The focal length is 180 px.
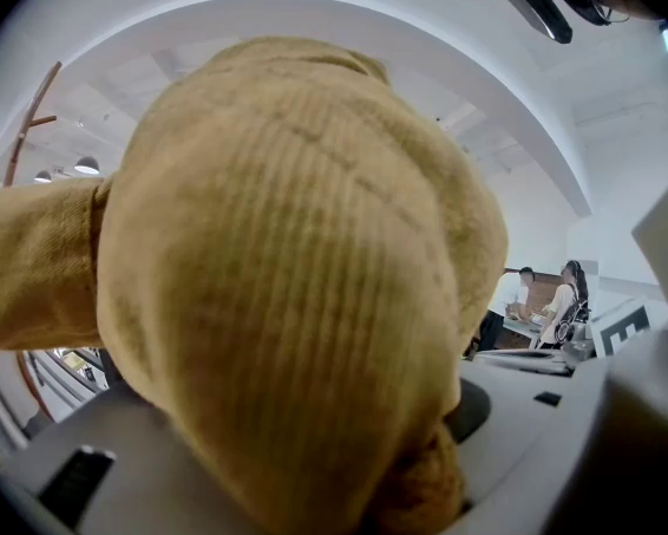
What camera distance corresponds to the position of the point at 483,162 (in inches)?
91.47

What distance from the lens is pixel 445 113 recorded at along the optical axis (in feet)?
5.944

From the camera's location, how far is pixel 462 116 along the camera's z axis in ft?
5.318

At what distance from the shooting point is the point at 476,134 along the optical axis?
1.849 metres

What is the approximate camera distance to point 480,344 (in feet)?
5.237

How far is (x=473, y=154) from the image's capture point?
222.7cm
